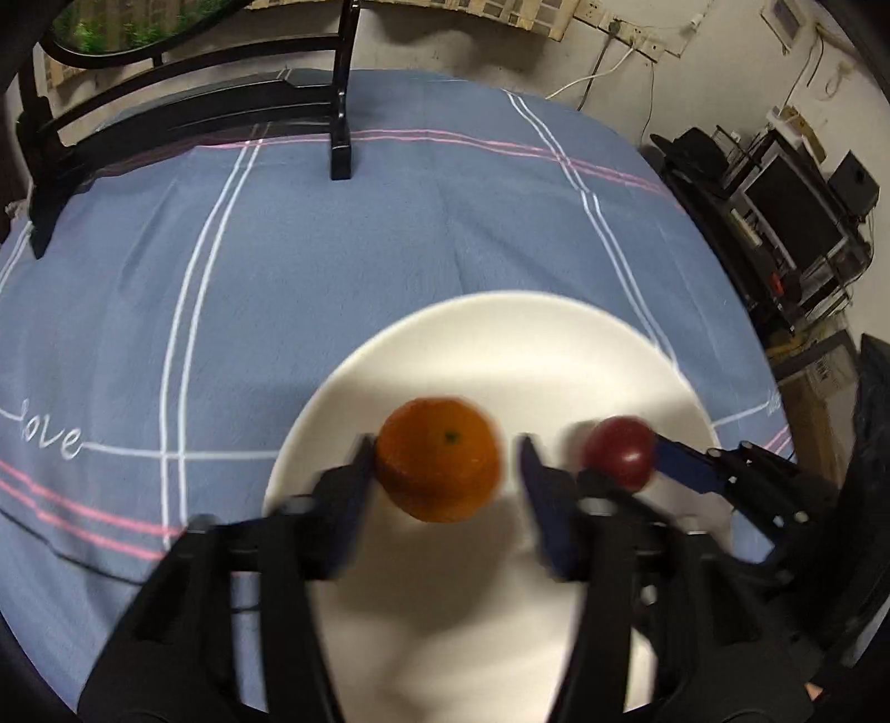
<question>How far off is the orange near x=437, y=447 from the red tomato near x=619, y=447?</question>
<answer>roughly 8.9 centimetres</answer>
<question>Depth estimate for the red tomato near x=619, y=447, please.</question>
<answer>roughly 13.7 centimetres</answer>
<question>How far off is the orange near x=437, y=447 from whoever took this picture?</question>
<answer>roughly 10.4 centimetres</answer>
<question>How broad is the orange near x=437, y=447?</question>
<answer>roughly 4.0 centimetres</answer>
